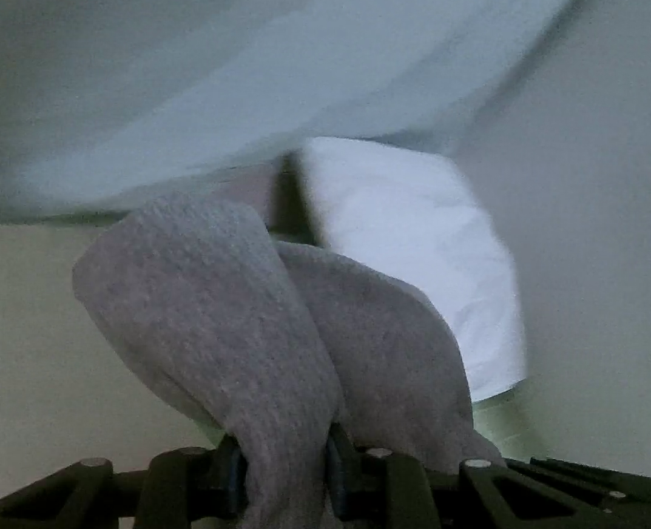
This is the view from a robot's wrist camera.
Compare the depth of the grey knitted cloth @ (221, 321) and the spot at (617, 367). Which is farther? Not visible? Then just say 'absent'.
The spot at (617, 367).
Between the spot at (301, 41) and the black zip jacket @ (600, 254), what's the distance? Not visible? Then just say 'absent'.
absent
